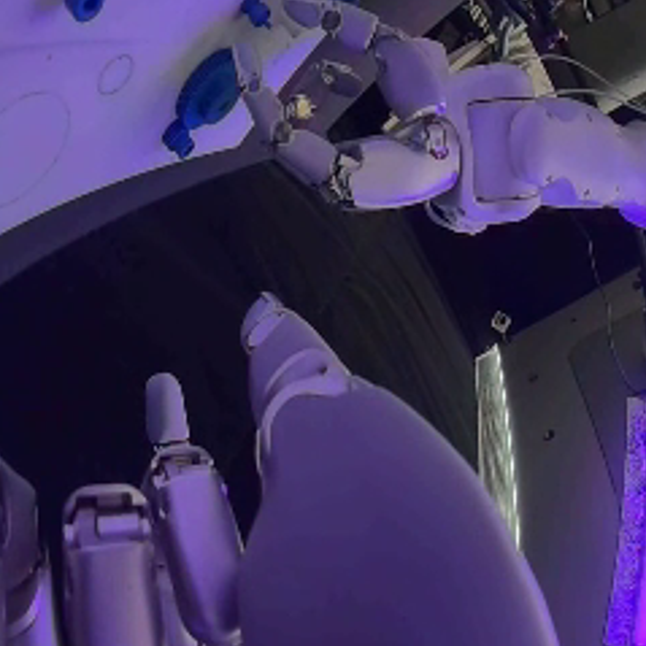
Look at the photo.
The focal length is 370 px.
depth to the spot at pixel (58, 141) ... 17.3 centimeters
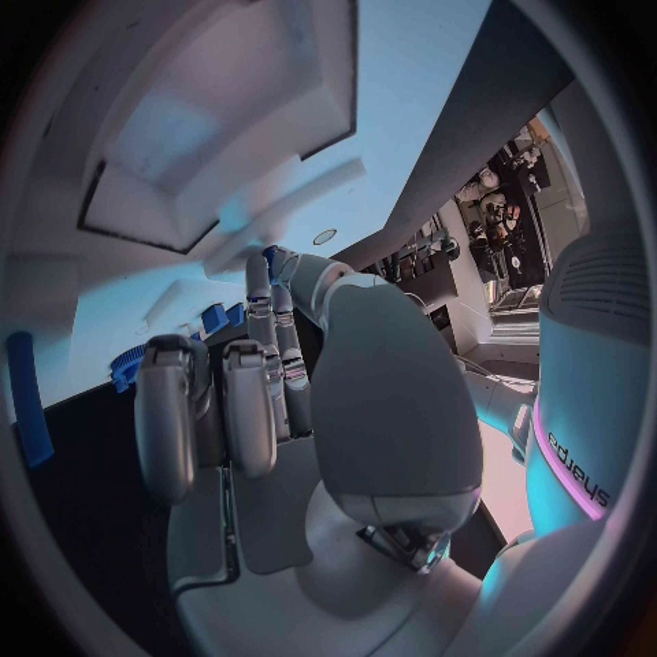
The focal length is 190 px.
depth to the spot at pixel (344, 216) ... 14.1 centimeters
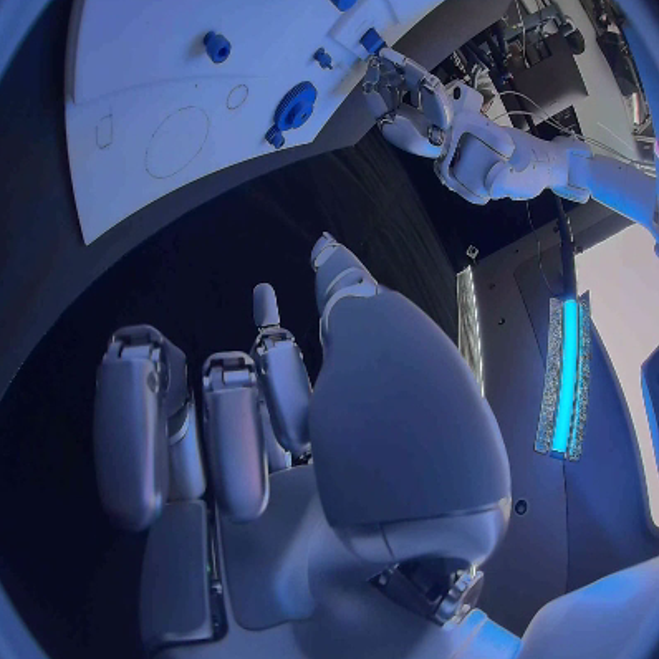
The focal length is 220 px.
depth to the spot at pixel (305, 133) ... 33.2 centimeters
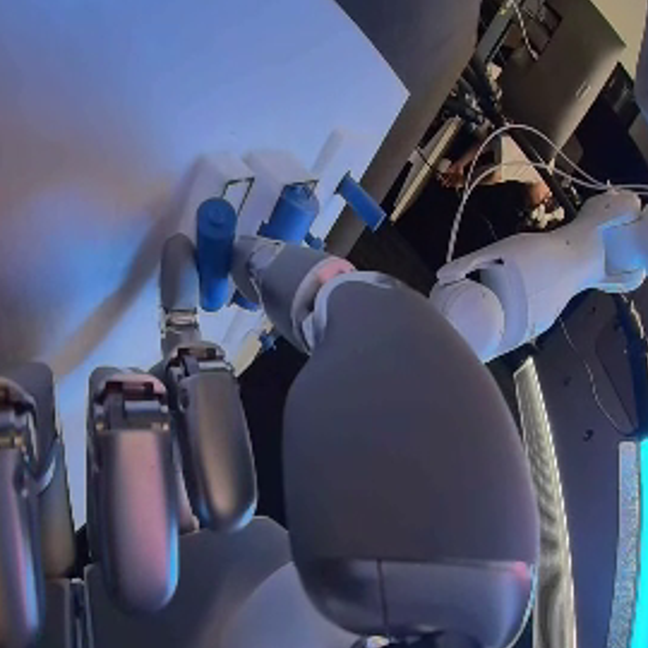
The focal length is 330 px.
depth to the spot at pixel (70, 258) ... 7.6 centimeters
